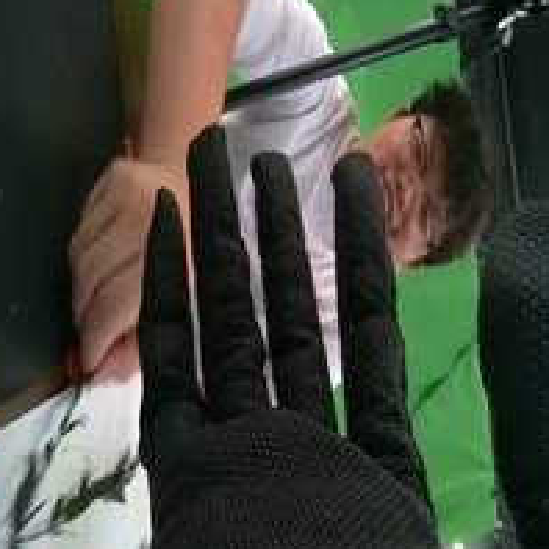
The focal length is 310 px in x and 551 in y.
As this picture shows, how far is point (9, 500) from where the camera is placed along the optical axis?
0.170 meters

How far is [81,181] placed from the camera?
25.8cm

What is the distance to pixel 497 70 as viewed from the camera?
3066 mm

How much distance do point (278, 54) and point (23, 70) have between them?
373 millimetres

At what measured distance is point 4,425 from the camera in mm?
171

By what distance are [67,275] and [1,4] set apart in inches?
4.07

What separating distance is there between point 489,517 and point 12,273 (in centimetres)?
174.1

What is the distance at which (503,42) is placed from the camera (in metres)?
3.027

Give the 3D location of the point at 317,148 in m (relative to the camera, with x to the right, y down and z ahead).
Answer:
(0.086, -0.141, 0.625)

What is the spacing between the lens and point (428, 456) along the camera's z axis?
139.6 cm

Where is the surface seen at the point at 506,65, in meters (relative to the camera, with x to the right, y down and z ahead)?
(2.243, -1.141, 3.004)

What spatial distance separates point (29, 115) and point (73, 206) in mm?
48

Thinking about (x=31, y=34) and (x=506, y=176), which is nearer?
(x=31, y=34)

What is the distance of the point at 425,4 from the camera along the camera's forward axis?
153.7 centimetres

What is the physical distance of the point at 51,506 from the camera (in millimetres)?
197

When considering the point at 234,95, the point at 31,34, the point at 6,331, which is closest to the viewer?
the point at 6,331

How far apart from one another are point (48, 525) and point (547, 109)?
3.576 metres

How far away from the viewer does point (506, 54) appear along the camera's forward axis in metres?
3.001

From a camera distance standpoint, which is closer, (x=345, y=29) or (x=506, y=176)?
(x=345, y=29)

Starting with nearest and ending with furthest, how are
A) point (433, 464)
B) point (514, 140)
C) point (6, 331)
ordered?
point (6, 331), point (433, 464), point (514, 140)

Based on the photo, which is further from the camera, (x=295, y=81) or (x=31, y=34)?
(x=295, y=81)

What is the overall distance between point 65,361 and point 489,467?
65.68 inches

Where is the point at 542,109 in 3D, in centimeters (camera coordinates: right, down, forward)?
(231.4, -80.3, 268.3)
